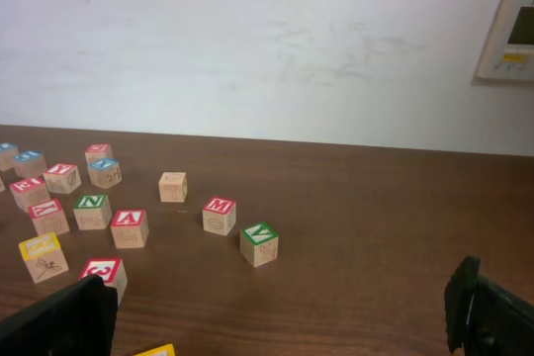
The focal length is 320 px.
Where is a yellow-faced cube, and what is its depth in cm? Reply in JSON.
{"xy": [173, 182], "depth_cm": 42.1}
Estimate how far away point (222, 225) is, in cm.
37.3
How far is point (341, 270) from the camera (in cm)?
33.7
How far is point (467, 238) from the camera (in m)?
0.394
